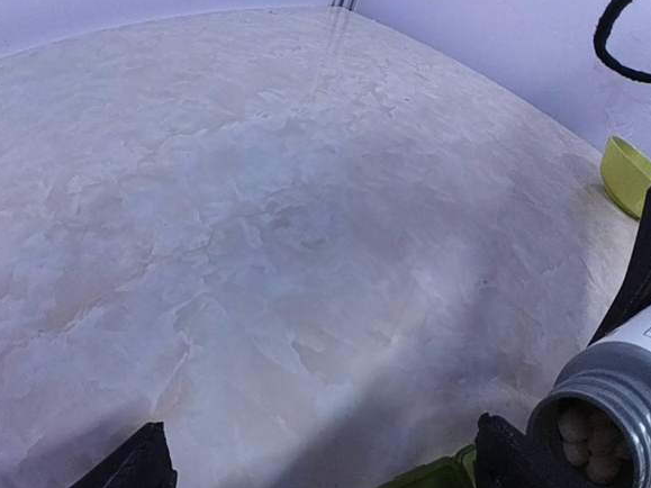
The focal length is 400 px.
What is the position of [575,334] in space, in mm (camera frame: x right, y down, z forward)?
(138, 50, 187)

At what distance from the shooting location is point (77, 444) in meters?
0.092

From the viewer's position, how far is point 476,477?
3.53 inches

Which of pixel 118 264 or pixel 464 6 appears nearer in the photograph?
pixel 118 264

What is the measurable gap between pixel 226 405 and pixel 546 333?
160 millimetres

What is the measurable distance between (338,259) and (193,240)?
2.51 inches

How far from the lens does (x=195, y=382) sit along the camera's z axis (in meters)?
0.119

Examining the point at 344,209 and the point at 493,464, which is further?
the point at 344,209

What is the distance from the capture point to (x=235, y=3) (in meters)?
0.467

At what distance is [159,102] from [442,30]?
55.1cm

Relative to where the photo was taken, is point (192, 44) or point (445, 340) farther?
point (192, 44)

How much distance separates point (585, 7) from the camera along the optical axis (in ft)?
1.444

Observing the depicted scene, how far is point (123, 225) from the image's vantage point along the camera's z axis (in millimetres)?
155

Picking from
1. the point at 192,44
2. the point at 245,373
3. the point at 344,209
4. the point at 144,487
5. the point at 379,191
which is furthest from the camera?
the point at 192,44

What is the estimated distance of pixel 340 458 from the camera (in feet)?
0.376

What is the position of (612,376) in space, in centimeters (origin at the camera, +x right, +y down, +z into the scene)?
(7.3, 3.3, 7.9)

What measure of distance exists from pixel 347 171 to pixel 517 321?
0.125 meters

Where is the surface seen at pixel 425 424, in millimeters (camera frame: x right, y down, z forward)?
(36, 65, 131)

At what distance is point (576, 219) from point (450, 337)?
0.205 m

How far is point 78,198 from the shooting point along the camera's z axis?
0.158 m

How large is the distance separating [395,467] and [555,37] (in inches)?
25.35

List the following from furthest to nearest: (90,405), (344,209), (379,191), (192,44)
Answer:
1. (192,44)
2. (379,191)
3. (344,209)
4. (90,405)

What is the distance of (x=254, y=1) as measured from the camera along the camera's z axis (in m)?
0.493
